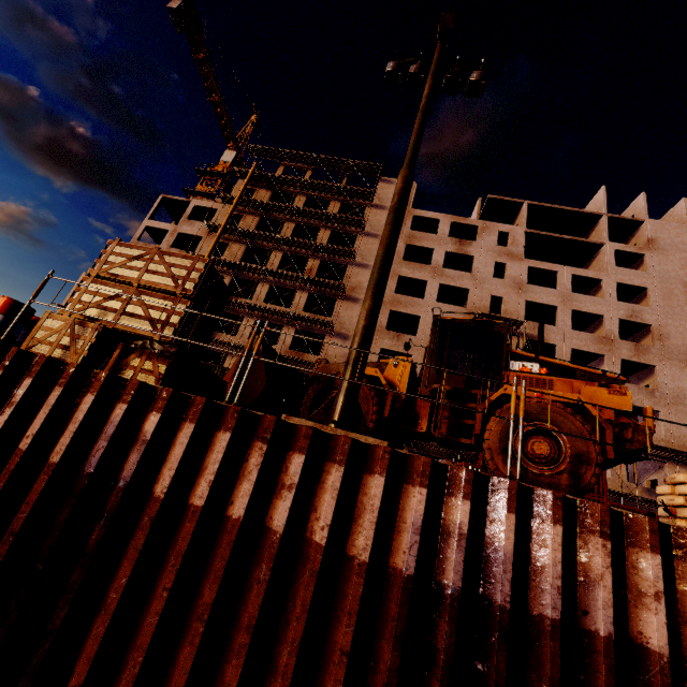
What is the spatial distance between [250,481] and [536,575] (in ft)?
11.0

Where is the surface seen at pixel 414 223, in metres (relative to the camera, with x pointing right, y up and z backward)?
(8.03, 13.46, -38.62)

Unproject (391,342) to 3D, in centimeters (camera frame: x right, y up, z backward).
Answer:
(428, 5, -3080)

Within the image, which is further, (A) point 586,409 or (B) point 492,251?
(B) point 492,251

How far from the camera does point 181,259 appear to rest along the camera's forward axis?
22.1 feet

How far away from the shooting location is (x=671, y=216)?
37.7m

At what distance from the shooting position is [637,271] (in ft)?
108

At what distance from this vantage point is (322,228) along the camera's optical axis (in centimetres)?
3653

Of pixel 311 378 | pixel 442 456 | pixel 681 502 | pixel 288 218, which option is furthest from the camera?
pixel 288 218

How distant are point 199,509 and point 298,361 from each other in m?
25.4

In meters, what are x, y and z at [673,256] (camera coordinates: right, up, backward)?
(32.10, 8.51, -33.41)

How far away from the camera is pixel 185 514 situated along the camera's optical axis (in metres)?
4.10

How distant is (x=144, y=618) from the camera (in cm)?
368

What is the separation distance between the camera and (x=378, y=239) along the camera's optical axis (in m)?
35.6

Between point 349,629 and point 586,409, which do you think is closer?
point 349,629

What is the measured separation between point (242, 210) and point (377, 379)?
35.2 metres

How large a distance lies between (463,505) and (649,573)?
6.47ft

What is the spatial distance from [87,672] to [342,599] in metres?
2.65

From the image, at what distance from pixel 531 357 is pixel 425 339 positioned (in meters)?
22.9

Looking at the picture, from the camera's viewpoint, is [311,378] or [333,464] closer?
[333,464]

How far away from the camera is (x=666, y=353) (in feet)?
96.5

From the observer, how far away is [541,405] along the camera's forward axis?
655 centimetres

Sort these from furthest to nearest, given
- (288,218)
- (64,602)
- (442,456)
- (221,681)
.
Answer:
(288,218) → (442,456) → (64,602) → (221,681)
